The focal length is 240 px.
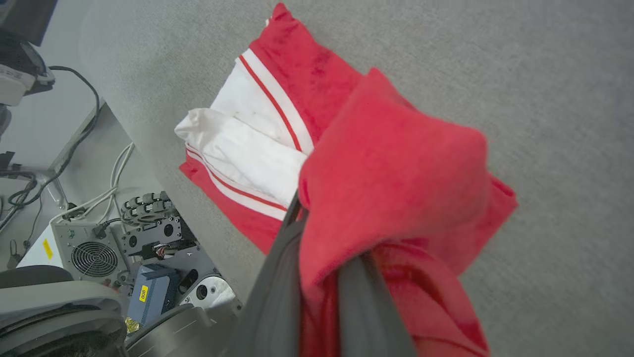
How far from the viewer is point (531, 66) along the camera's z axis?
163 millimetres

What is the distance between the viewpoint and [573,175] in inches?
5.66

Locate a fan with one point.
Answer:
[89, 253]

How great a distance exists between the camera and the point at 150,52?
1.000 ft

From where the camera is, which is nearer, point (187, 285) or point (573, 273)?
point (573, 273)

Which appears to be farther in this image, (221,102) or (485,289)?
(221,102)

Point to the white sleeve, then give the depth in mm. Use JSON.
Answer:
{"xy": [248, 153], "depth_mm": 196}

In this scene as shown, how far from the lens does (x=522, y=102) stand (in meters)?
0.16

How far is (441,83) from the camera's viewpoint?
0.585 feet

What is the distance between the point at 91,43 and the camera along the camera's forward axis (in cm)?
36.9

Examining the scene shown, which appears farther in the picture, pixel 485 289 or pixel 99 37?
pixel 99 37

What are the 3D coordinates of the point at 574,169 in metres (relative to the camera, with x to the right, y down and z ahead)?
(0.163, -0.003, 0.144)

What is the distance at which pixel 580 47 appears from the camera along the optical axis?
156 mm

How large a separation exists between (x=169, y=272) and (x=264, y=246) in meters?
0.44

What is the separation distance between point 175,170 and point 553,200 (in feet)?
1.06

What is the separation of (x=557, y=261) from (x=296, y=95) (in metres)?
0.21

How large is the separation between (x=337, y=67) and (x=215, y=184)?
149 millimetres

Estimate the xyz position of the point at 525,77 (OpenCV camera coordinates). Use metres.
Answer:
(0.147, -0.068, 0.162)

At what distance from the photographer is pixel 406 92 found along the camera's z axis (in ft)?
0.61
